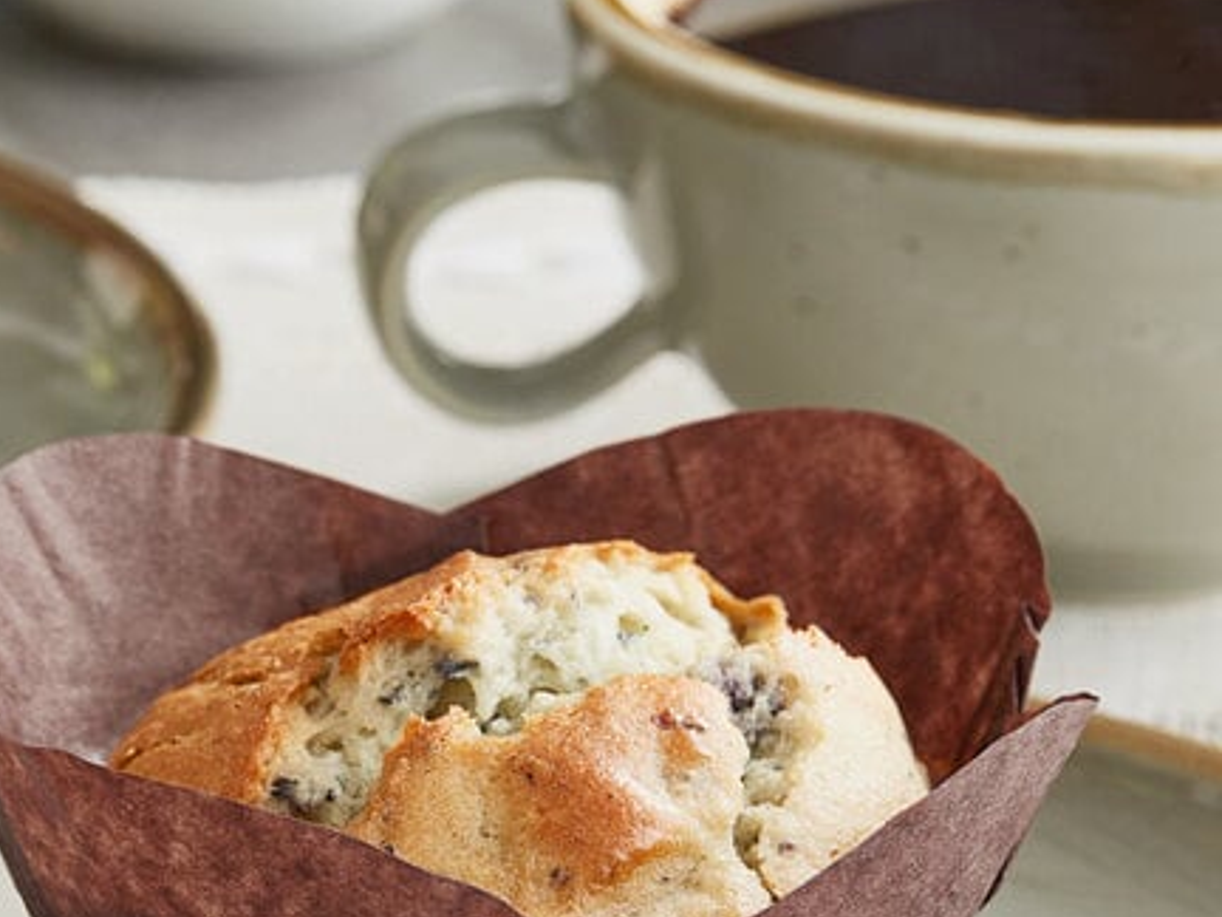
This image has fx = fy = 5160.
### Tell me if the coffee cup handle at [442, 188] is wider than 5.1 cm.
No.

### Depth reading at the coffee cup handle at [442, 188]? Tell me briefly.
Maybe 59.3 cm.

